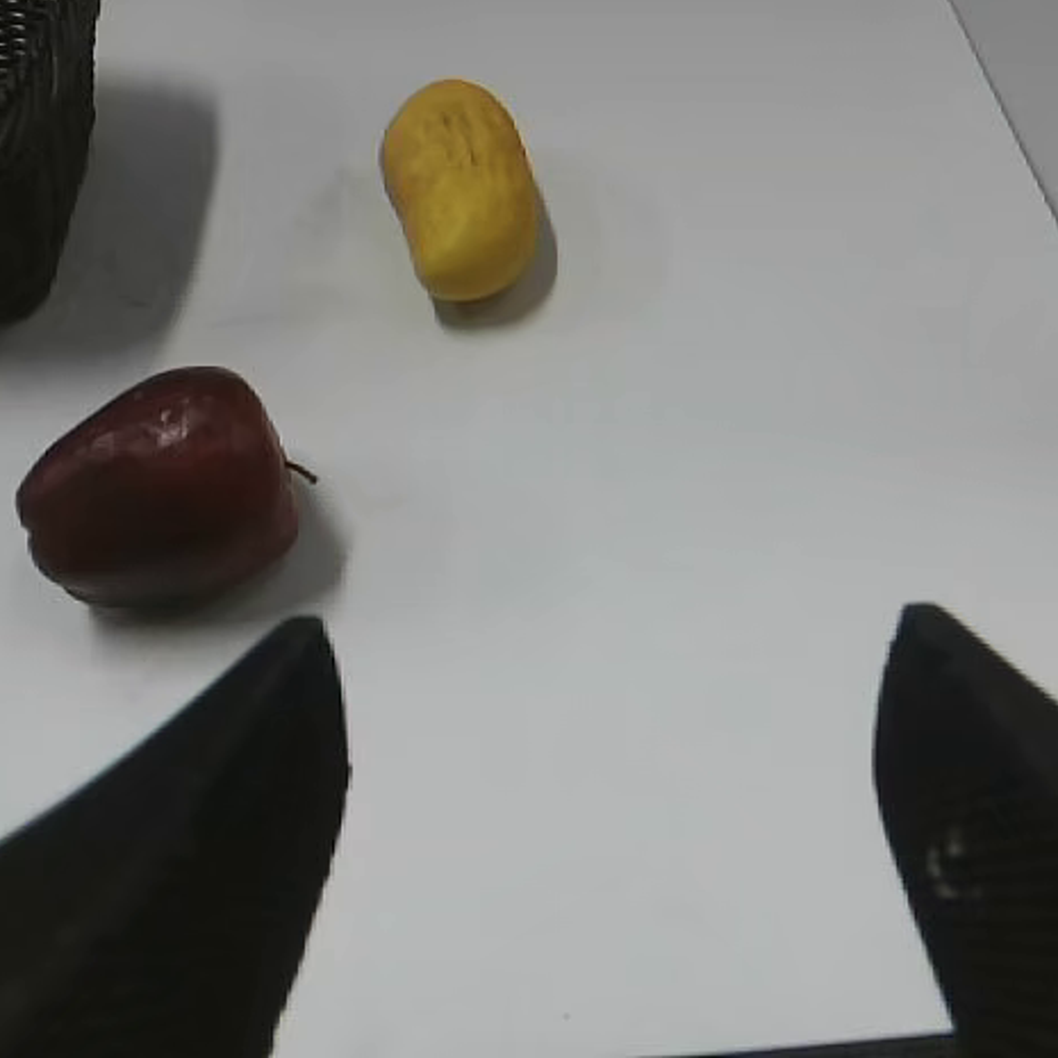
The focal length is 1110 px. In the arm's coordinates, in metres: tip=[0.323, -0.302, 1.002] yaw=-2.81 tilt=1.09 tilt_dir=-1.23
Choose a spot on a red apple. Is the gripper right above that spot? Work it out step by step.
Red apple: at (160, 485)
Going straight down, the gripper lands: below the picture
Offset right in the picture ≈ -0.141 m
Offset up in the picture ≈ 0.161 m
Picture right, in the arm's axes = (cos(yaw), sin(yaw)) = (cos(-2.81), sin(-2.81)) = (-0.946, -0.326)
Picture up, in the arm's axes = (-sin(yaw), cos(yaw)) = (0.326, -0.946)
Move = offset right × picture right + offset up × picture up = -0.141 × (-0.946, -0.326) + 0.161 × (0.326, -0.946) = (0.186, -0.106) m
Target = tip + move = (0.323, -0.302) + (0.186, -0.106) = (0.509, -0.408) m
Length of the move = √(0.186² + (-0.106)²) = 0.214 m
Lined up (within 0.02 m)? 0.214 ≥ 0.02, so no
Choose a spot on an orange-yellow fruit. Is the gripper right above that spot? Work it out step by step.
Orange-yellow fruit: at (460, 187)
Going straight down, the gripper lands: below the picture
Offset right in the picture ≈ -0.062 m
Offset up in the picture ≈ 0.325 m
Picture right, in the arm's axes = (cos(yaw), sin(yaw)) = (cos(-2.81), sin(-2.81)) = (-0.946, -0.326)
Picture up, in the arm's axes = (-sin(yaw), cos(yaw)) = (0.326, -0.946)
Move = offset right × picture right + offset up × picture up = -0.062 × (-0.946, -0.326) + 0.325 × (0.326, -0.946) = (0.165, -0.287) m
Target = tip + move = (0.323, -0.302) + (0.165, -0.287) = (0.488, -0.589) m
Length of the move = √(0.165² + (-0.287)²) = 0.331 m
Lined up (within 0.02 m)? 0.331 ≥ 0.02, so no
